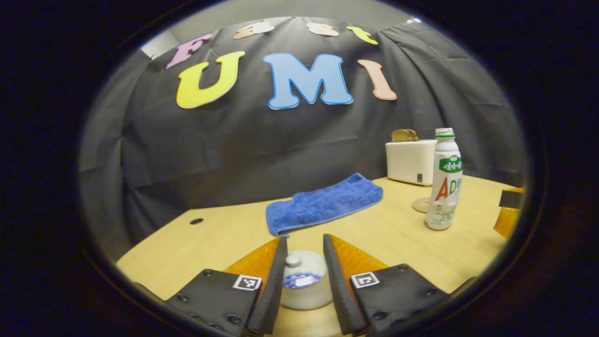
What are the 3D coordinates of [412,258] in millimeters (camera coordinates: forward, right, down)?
(138, 171, 155)

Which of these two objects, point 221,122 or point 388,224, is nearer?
point 388,224

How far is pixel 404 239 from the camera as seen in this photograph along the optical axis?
0.194 m

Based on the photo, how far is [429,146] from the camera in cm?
34.0

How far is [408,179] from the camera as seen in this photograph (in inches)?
17.89

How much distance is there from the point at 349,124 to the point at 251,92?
43.1 centimetres

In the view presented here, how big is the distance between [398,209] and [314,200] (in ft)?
0.769

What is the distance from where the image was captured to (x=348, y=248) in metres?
0.107

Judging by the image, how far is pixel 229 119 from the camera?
0.524 meters

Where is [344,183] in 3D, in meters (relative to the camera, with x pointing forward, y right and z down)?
(0.519, 0.157, 0.060)

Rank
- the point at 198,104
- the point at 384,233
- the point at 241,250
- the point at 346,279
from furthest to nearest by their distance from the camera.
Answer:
the point at 198,104 → the point at 241,250 → the point at 384,233 → the point at 346,279

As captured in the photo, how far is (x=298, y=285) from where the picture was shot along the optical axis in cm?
9.0

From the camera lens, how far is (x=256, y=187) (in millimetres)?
588

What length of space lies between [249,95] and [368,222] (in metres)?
0.628

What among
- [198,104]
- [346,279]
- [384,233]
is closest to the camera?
[346,279]

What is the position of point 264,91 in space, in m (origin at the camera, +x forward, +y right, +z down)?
(0.521, -0.140, -0.349)

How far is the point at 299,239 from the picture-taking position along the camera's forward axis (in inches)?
11.30

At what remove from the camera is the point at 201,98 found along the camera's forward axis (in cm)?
48.4

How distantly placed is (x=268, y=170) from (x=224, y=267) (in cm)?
43.2

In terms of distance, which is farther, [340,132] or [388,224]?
[340,132]

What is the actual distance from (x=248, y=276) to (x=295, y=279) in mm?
52

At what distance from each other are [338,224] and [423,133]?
0.740m

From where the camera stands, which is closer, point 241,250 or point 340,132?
point 241,250
